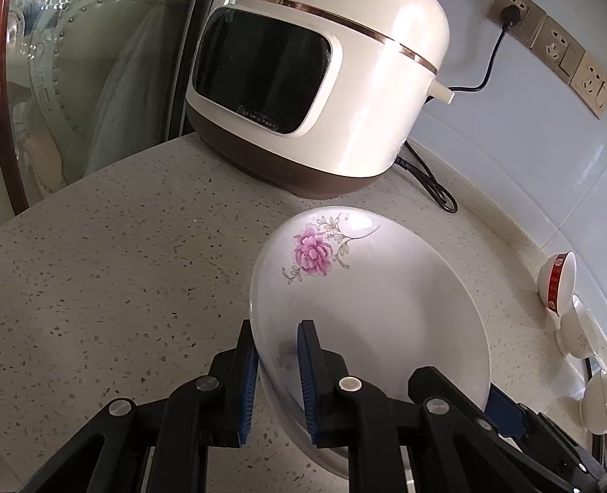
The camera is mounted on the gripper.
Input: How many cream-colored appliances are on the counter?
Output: There is one cream-colored appliance on the counter.
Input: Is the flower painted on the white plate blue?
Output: No, it's pink.
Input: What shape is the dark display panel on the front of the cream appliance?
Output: A rounded rectangle
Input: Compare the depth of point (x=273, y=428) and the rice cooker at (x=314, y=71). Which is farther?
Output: The rice cooker at (x=314, y=71)
